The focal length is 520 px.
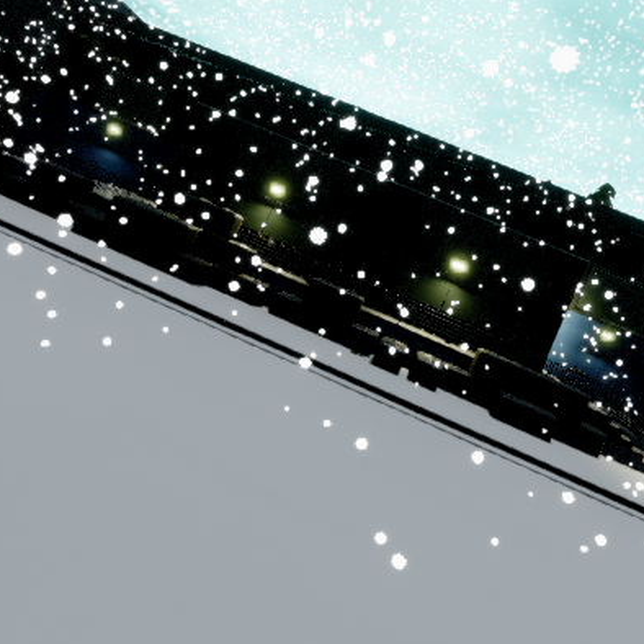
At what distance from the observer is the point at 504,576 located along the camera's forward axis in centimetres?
773

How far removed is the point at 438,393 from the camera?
17464mm

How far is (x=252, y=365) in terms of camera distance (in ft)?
42.8

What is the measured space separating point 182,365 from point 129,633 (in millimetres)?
6875

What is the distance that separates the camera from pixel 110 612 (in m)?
4.65

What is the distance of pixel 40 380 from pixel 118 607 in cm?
439

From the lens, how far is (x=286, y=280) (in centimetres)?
1994

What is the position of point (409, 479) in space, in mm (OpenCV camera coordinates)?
(1673, 2873, 9879)

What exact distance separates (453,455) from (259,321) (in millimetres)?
7619

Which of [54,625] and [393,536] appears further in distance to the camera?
[393,536]

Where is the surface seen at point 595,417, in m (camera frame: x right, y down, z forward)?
(9.86, 3.37, 18.25)

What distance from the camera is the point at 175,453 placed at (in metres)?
7.53

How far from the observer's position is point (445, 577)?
23.3ft

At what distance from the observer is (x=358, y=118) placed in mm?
27682

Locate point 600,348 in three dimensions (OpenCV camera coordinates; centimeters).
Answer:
(1518, 141, 2728)

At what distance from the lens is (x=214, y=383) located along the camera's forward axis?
10808 millimetres

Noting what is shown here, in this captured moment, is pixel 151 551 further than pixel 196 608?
Yes

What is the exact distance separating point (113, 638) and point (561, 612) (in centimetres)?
595

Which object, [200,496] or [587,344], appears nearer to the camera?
[200,496]

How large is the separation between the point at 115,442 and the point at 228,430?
6.69ft

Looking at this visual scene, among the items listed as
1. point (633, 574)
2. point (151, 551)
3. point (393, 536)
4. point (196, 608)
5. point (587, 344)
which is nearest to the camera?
point (196, 608)

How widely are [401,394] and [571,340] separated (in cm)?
1700

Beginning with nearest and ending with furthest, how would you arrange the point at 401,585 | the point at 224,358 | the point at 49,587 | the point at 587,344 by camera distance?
the point at 49,587, the point at 401,585, the point at 224,358, the point at 587,344
